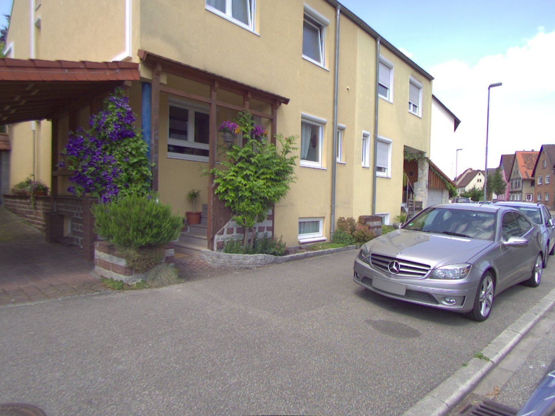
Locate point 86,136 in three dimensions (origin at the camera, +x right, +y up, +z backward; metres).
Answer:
(-3.03, 1.10, -5.52)

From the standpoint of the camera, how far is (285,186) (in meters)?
8.63

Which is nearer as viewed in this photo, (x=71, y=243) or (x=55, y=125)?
(x=71, y=243)

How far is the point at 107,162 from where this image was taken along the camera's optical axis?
18.1ft

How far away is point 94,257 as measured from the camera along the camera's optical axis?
228 inches

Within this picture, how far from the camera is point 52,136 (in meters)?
8.48

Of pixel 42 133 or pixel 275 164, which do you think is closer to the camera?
pixel 275 164

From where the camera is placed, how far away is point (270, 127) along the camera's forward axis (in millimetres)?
8108

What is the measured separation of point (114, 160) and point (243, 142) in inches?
107

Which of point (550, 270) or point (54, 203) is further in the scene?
point (54, 203)

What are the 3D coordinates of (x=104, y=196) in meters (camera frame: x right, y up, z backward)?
(-2.62, 0.17, -5.27)

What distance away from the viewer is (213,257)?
6575 mm

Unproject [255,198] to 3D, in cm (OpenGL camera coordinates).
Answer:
(-46, 18, -709)

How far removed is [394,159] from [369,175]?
196cm

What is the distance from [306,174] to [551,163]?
208ft

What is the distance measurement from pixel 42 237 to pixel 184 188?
412 centimetres

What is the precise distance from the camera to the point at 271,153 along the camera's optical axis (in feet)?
24.6

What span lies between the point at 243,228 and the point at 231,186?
0.98 metres

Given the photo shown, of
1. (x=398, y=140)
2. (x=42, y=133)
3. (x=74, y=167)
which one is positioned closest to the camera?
(x=74, y=167)

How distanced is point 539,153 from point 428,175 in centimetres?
7214

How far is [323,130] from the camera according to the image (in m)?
9.83

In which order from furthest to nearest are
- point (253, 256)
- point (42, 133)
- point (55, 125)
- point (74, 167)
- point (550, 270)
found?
point (42, 133)
point (55, 125)
point (550, 270)
point (253, 256)
point (74, 167)

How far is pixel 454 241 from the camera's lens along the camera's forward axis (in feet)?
15.3
